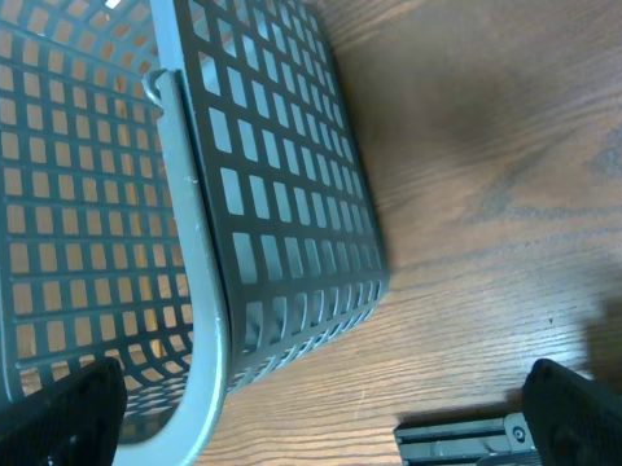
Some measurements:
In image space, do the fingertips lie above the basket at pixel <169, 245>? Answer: no
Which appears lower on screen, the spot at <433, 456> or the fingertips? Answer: the spot at <433, 456>
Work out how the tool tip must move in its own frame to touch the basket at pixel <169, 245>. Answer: left by 0.174 m, then down by 0.153 m, then forward by 0.356 m
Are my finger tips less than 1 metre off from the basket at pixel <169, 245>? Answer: yes
